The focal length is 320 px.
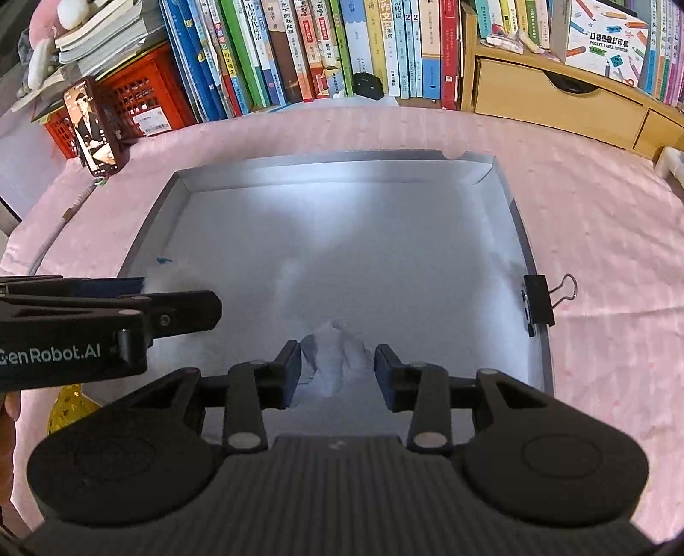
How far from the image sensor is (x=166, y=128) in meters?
0.39

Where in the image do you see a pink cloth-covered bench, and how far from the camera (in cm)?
(607, 240), 20.4 cm

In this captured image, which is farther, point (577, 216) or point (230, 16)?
point (230, 16)

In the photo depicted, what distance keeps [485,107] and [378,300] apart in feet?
0.87

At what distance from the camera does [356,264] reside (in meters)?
0.22

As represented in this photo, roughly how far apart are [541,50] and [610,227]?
22.2 centimetres

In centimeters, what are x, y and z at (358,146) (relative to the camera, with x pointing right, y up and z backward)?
(1.9, 12.7, -30.5)

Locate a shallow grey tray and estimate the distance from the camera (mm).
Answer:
[505,201], 211 mm

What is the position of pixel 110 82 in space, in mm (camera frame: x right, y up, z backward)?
(-324, 270, -302)

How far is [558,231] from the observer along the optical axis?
0.712 feet

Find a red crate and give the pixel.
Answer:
(141, 103)

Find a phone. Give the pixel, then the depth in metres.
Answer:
(95, 128), 0.324 metres

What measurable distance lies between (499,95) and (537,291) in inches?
9.80

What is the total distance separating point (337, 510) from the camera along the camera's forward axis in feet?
0.13

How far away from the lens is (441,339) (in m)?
0.18

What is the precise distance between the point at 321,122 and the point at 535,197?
245 mm

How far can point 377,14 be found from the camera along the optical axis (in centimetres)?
28.2

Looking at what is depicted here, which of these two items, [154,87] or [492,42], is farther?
[154,87]

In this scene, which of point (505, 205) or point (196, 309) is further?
point (505, 205)

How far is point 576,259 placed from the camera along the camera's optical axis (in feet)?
0.66

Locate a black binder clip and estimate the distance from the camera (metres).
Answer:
[540,302], 0.156 metres

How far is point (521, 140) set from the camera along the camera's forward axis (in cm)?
28.2
